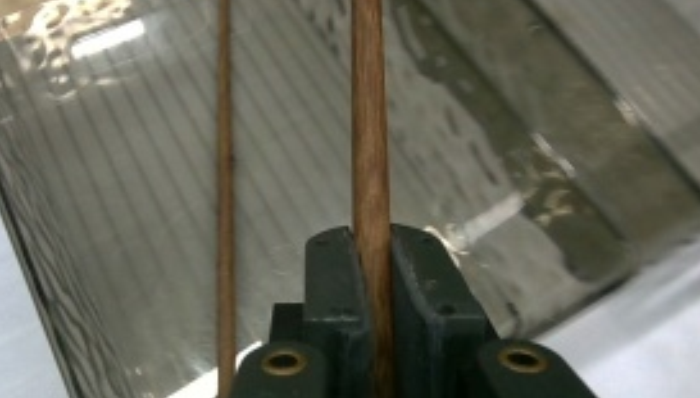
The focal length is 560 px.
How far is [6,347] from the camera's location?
20.2 centimetres

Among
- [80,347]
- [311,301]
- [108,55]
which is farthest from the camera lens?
[108,55]

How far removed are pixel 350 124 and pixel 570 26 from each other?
0.14m

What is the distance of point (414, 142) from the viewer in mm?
256

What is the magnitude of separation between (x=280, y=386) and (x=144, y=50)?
0.806 ft

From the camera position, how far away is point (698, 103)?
29.3 cm

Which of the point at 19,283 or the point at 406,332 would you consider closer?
the point at 406,332

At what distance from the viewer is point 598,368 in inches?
8.82

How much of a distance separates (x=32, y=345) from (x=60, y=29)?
0.515 feet

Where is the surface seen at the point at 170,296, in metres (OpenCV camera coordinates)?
(-0.072, 0.039, 0.216)

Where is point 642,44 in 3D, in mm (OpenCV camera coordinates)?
(155, -81, 308)

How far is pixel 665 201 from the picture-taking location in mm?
187

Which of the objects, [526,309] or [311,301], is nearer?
[311,301]

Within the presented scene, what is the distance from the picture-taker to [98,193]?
0.23 metres

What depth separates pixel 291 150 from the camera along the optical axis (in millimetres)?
254

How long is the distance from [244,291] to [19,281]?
91mm

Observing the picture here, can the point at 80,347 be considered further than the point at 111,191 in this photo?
No

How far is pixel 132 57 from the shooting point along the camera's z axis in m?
0.27

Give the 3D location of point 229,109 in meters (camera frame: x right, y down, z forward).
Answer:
(-0.057, -0.042, 0.261)

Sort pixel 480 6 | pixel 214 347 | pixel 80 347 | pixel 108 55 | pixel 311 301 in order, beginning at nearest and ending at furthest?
pixel 311 301 → pixel 80 347 → pixel 214 347 → pixel 480 6 → pixel 108 55

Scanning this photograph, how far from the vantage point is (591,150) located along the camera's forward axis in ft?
0.68

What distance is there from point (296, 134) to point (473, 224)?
8.9cm
